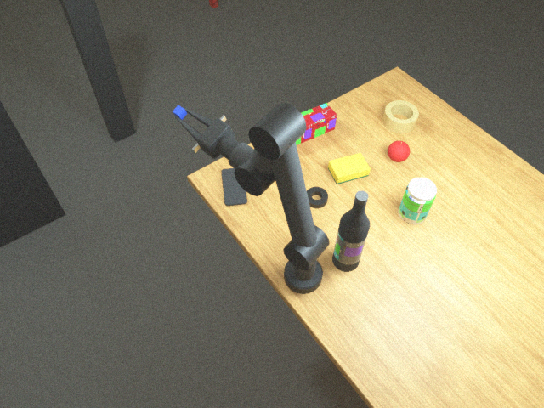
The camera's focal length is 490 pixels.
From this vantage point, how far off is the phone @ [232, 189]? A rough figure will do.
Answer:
About 1.5 m.
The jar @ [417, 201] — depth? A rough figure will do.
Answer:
Close to 1.4 m.
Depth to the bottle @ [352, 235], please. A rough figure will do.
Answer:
Around 1.2 m.
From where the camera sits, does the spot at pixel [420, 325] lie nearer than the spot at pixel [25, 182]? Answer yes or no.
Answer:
yes
